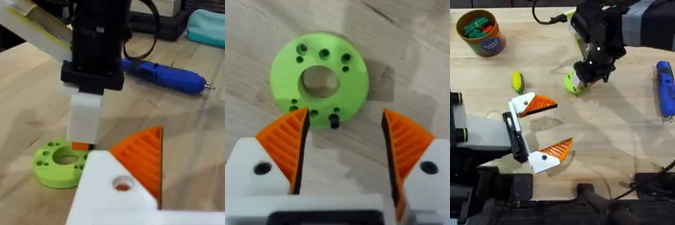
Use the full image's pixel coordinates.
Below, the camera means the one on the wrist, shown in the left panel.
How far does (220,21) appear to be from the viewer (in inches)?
30.00

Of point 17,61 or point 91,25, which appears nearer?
point 91,25

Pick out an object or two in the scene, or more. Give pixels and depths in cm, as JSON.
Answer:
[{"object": "screwdriver", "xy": [161, 73], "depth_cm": 54.6}]

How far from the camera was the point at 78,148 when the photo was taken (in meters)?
0.356

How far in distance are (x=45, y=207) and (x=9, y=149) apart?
5.05 inches

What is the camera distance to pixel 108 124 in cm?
45.8

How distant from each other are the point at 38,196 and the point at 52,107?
0.203 meters

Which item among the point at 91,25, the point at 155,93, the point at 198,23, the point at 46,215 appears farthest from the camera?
the point at 198,23

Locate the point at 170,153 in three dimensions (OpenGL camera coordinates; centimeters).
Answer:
(9.0, -6.4, -39.1)

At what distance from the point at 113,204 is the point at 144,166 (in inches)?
1.15

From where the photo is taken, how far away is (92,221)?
0.090m

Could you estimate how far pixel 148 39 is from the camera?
2.631 feet

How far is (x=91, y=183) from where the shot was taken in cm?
10.8

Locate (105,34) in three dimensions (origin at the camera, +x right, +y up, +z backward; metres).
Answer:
(-0.006, 0.079, -0.270)

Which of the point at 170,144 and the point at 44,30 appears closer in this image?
the point at 44,30

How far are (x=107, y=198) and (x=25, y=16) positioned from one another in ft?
0.800

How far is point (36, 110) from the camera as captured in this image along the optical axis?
1.636ft

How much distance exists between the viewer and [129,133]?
1.427 ft
